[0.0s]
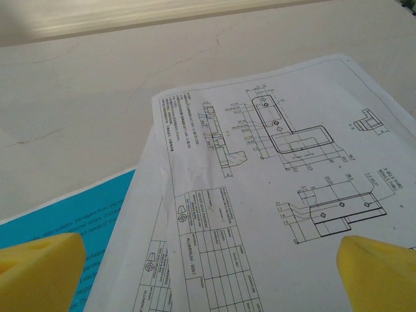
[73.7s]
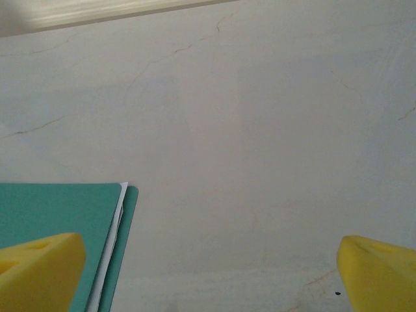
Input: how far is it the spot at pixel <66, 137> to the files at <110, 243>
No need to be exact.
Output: Roughly 5 inches in a straight line.
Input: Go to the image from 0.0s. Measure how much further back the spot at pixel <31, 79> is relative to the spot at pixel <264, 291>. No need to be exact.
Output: Approximately 7 inches.
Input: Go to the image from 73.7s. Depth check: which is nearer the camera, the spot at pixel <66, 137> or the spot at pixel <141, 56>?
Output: The spot at pixel <66, 137> sits closer.
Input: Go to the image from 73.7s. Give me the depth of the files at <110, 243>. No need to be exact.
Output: 6 inches.
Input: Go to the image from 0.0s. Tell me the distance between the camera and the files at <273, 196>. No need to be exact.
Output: Roughly 7 inches.
